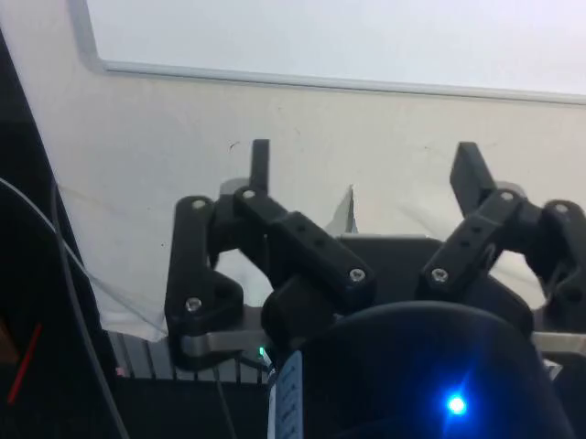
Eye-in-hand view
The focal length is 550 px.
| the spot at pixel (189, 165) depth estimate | 67 centimeters |
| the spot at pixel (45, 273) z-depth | 89 centimeters |
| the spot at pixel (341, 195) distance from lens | 70 centimeters |
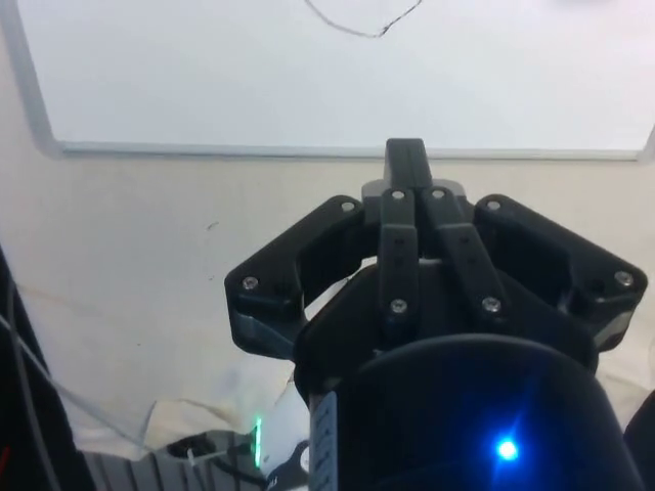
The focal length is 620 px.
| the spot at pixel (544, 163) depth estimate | 61 centimeters |
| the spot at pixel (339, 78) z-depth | 54 centimeters |
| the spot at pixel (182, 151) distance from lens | 59 centimeters |
